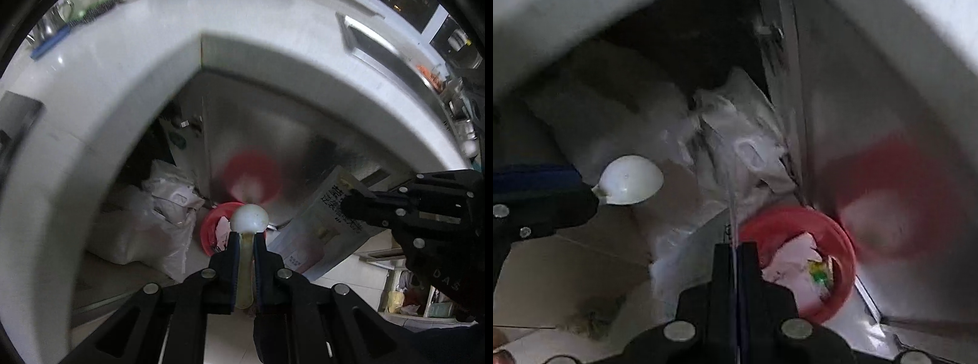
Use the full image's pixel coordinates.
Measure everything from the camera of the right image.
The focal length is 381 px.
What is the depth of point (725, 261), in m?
0.108
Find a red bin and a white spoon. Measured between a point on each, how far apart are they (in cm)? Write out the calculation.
Red bin: at (830, 229), depth ≈ 65.9 cm
White spoon: at (630, 179), depth ≈ 16.5 cm
Gap in the image plane ≈ 25.1 cm
Depth gap = 65.9 - 16.5 = 49.4 cm
Straight-line distance = sqrt(gap in the image plane^2 + depth gap^2) = sqrt(25.1^2 + 49.4^2) = 55.4 cm
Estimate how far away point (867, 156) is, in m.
0.308
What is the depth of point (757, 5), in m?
0.341
